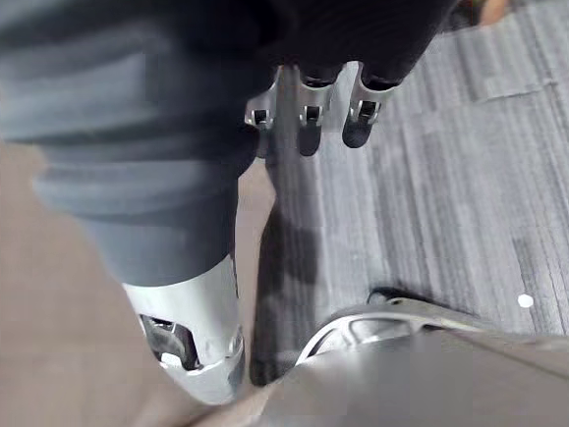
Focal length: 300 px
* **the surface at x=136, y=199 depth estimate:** 2 inches
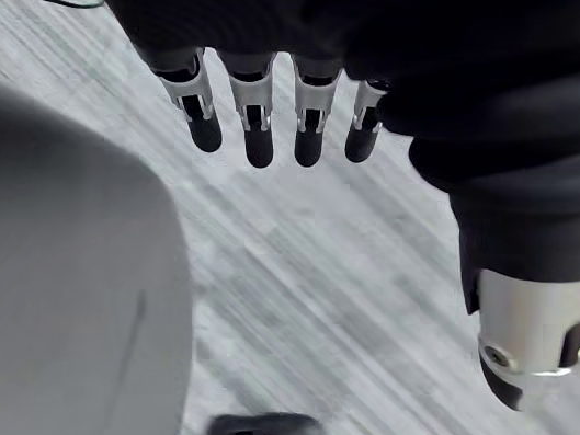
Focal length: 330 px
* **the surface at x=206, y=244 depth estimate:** 22 inches
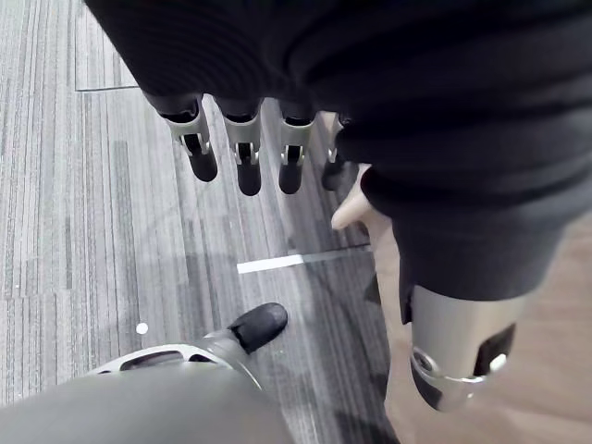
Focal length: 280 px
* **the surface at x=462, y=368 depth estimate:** 3 inches
